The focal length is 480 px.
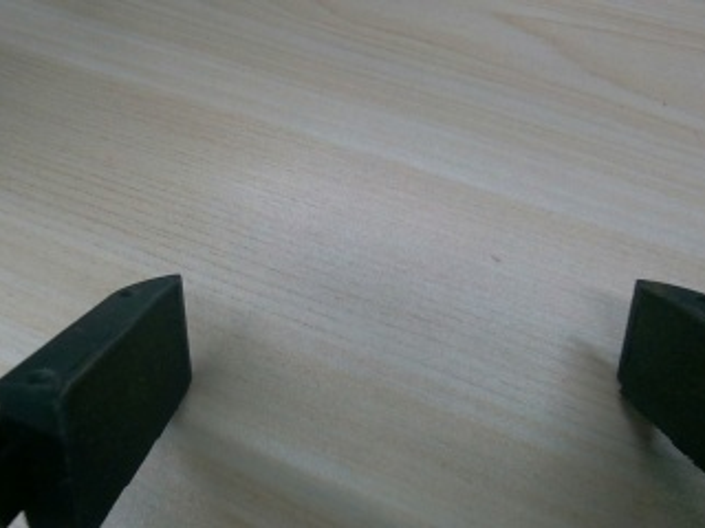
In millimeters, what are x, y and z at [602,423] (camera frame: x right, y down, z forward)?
(59, 38, 112)

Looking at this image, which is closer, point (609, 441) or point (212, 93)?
point (609, 441)

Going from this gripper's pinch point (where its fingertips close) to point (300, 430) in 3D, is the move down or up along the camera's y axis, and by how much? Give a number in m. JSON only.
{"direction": "down", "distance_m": 0.034}

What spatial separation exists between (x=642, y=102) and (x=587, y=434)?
126 mm

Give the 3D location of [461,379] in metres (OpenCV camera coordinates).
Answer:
(0.028, 0.030, 0.122)

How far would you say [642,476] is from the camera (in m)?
0.109

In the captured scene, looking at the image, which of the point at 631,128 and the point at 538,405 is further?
the point at 631,128

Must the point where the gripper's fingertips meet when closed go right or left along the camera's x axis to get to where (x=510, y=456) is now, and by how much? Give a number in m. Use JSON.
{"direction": "right", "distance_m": 0.027}

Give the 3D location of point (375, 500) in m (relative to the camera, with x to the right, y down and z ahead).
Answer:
(0.005, 0.054, 0.109)

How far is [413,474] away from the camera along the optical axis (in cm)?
11.2

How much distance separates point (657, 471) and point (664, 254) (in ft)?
0.218

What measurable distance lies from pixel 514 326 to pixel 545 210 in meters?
0.043

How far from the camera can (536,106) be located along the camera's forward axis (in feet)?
0.563

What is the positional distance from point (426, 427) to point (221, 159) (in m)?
0.105

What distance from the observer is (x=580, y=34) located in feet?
0.622

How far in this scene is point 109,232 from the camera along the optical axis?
14.5 centimetres

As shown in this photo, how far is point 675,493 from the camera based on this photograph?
104 millimetres

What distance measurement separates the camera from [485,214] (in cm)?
14.8

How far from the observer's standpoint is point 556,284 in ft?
0.445

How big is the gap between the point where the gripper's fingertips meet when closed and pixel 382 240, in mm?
33

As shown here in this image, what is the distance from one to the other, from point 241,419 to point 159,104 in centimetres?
11.7

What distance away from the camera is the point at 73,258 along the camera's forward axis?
14.1cm

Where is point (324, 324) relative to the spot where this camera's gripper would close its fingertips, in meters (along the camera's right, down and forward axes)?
(-0.018, 0.010, 0.018)

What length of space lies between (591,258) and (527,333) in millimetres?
33

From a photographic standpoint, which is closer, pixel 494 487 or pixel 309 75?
pixel 494 487
